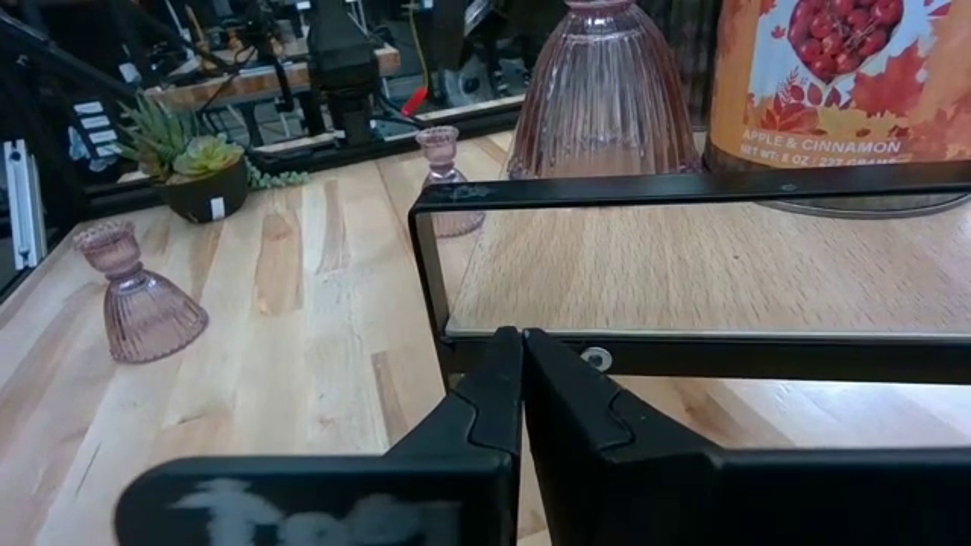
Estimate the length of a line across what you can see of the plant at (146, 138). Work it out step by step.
Physical size ≈ 7.1 cm
Opposite edges: (133, 159), (168, 108)
Size in pixels = √((168 - 133)² + (159 - 108)²) = 62 px
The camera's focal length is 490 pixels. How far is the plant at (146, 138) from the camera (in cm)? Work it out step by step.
Depth = focal length × physical size / size in pixels = 490 × 7.1 / 62 = 56.1 cm
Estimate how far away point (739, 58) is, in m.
0.142
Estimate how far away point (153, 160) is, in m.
0.548
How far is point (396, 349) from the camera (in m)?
0.339
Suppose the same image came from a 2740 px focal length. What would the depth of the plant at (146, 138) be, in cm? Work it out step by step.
Depth = focal length × physical size / size in pixels = 2740 × 7.1 / 62 = 313.8 cm
